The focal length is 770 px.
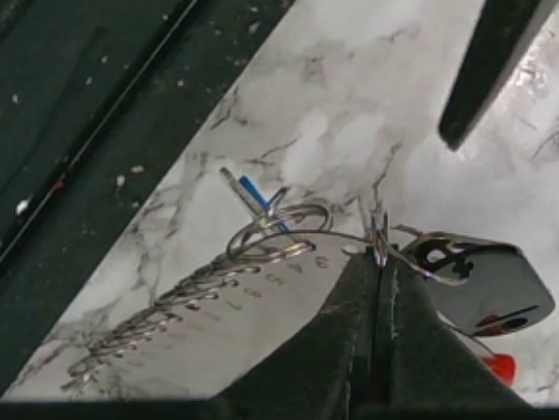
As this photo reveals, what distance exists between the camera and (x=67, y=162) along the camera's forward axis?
0.912 feet

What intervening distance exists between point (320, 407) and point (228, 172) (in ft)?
0.655

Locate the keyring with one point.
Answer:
(298,220)

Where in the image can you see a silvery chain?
(180, 308)

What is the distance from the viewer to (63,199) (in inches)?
10.97

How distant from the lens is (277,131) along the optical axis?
0.276m

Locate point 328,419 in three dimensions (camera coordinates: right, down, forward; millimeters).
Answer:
(5, 20, 74)

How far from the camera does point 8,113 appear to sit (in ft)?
0.904

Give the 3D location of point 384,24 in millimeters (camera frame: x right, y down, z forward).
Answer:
(39, -69, 277)

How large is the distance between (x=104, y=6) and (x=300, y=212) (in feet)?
0.325

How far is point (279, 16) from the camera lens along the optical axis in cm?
28.0

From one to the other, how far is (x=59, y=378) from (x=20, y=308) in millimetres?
27

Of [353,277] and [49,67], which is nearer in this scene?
[353,277]

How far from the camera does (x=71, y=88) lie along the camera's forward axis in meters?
0.277

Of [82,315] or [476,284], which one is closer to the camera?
[476,284]

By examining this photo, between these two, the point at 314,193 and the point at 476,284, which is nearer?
the point at 476,284

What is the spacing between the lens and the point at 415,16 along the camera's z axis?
10.93 inches

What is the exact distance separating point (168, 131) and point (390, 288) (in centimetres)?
17.0

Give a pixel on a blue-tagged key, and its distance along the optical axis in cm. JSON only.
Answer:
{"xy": [252, 191], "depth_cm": 27.4}

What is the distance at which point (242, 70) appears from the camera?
0.281 meters
